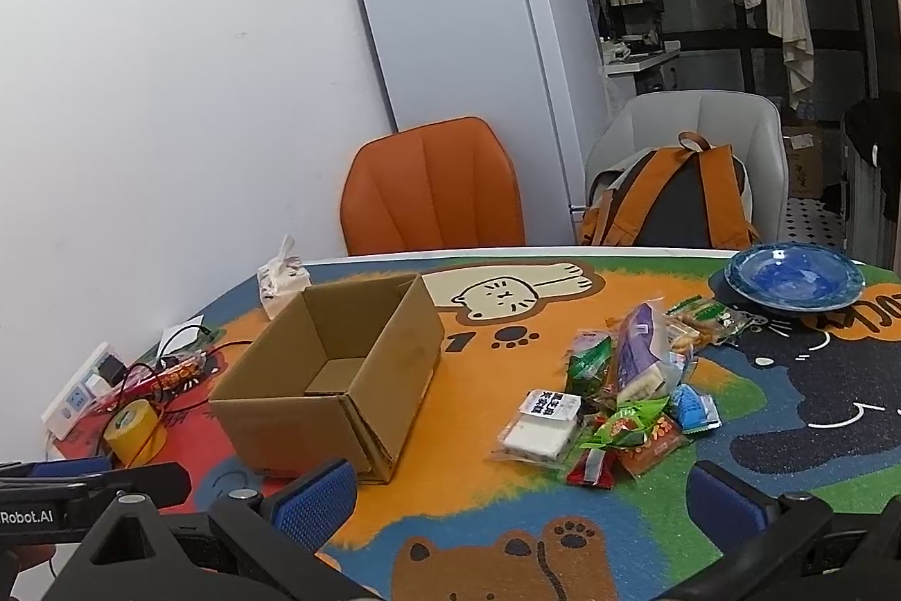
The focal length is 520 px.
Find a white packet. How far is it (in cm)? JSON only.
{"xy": [541, 426], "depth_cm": 39.9}
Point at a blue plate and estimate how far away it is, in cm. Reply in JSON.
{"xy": [794, 277], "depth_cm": 52.6}
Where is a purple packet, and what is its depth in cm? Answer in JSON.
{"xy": [635, 343], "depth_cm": 40.9}
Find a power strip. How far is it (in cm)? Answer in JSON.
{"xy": [77, 395], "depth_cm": 61.0}
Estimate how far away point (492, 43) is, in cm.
114.5
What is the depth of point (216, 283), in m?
0.953
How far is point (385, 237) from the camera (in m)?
1.295
